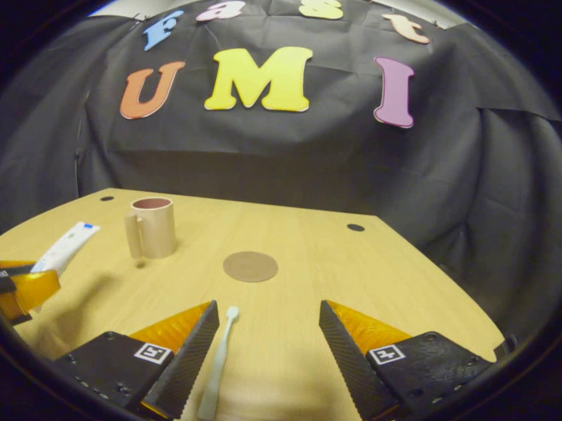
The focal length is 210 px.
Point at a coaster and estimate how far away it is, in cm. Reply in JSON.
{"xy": [250, 266], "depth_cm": 33.8}
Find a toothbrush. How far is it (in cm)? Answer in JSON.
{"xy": [217, 362], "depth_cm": 14.7}
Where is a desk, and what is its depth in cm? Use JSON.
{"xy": [309, 285], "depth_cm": 29.8}
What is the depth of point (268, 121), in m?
0.600
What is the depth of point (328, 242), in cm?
46.4
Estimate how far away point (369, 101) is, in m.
0.508
